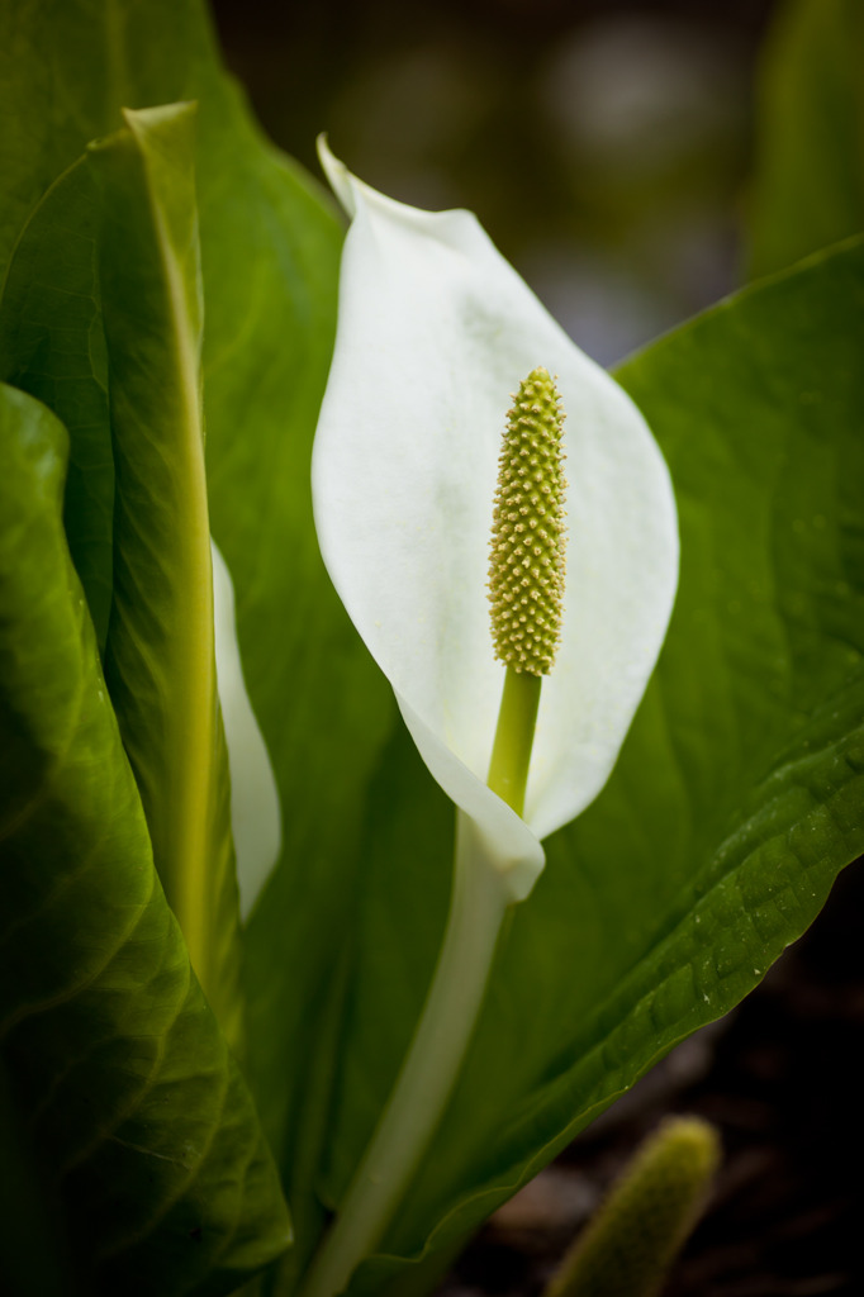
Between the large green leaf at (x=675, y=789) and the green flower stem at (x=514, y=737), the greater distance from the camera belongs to the large green leaf.
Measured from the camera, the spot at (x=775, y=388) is 31.1 cm away.
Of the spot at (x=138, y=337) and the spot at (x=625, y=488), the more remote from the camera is the spot at (x=625, y=488).
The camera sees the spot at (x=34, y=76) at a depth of 26.1 cm.
